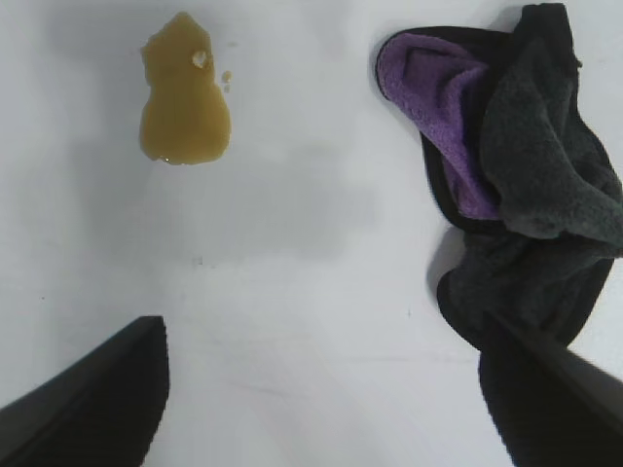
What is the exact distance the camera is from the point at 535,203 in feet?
0.62

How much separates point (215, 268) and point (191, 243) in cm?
1.9

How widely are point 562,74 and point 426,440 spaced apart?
0.19 m

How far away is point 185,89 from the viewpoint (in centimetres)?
27.0

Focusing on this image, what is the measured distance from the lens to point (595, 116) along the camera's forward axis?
23.5 centimetres

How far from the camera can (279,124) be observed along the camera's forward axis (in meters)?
0.27

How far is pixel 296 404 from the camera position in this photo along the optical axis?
0.27 meters

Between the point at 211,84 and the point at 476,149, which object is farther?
the point at 211,84

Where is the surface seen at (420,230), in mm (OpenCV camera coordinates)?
(54, 4, 255)

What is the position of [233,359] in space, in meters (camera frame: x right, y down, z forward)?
(-0.045, 0.076, 0.278)

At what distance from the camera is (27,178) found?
29.5cm

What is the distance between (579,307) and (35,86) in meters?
0.31

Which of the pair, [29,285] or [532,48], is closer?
[532,48]

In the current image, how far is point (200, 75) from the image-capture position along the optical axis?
269 millimetres

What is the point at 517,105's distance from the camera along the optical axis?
8.05 inches

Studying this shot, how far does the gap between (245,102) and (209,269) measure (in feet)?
0.31

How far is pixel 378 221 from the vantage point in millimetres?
259

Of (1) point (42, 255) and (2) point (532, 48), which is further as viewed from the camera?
(1) point (42, 255)

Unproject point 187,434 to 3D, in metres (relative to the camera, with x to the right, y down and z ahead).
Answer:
(-0.072, 0.120, 0.285)

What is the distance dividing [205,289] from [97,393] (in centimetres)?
19.9

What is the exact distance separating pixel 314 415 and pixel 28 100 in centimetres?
24.2
